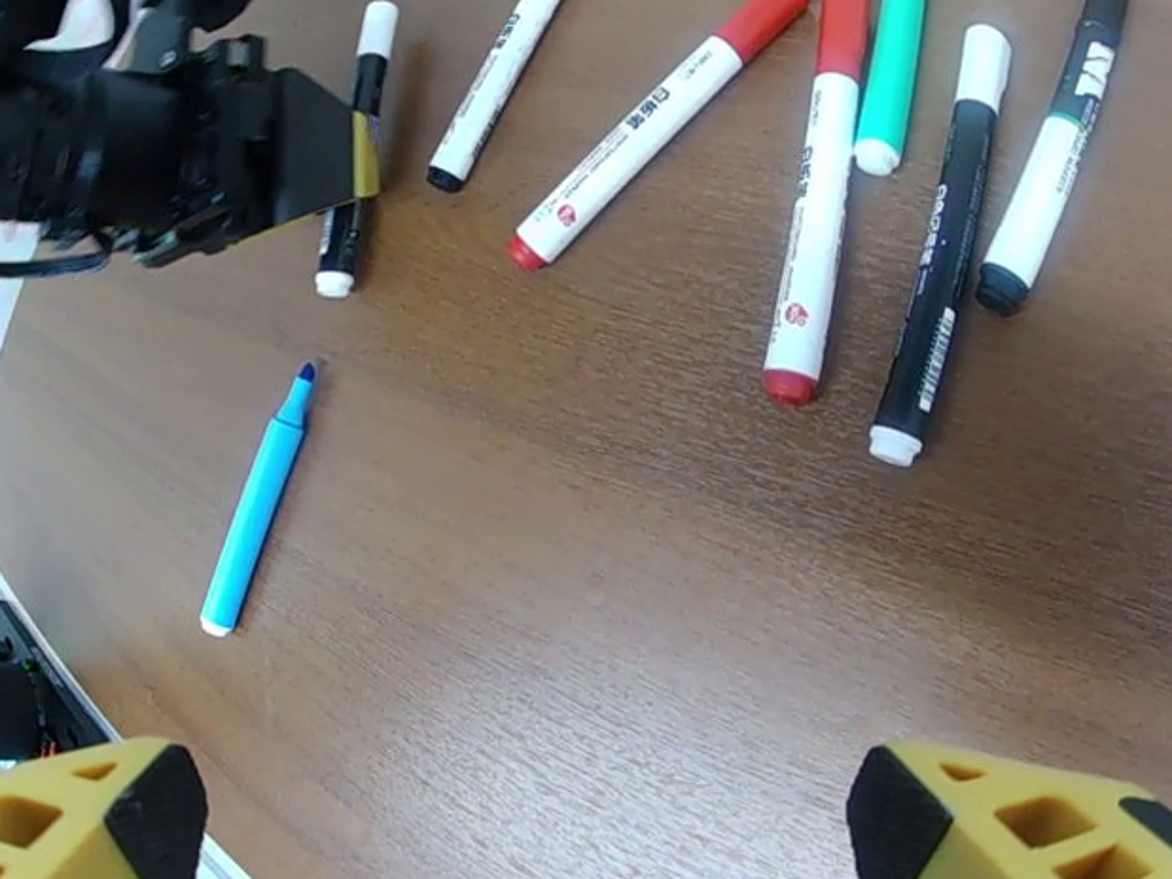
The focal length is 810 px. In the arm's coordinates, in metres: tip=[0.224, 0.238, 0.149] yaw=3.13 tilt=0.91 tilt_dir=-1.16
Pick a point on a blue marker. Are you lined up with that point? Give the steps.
Blue marker: pixel (258, 499)
Spot straight below the gripper: (787, 696)
Error right in the image ≈ -0.204 m
Error up in the image ≈ 0.075 m
Image right, in the arm's axes = (cos(yaw), sin(yaw)) = (cos(3.13), sin(3.13)) = (-1.000, 0.012)
Image up, in the arm's axes = (-sin(yaw), cos(yaw)) = (-0.012, -1.000)
Move = error right × image right + error up × image up = -0.204 × (-1.000, 0.012) + 0.075 × (-0.012, -1.000) = (0.203, -0.077) m
Goal = tip + move = (0.224, 0.238) + (0.203, -0.077) = (0.427, 0.161) m
Length of the move = √(0.203² + (-0.077)²) = 0.217 m
Lined up (within 0.02 m)? 0.217 ≥ 0.02, so no
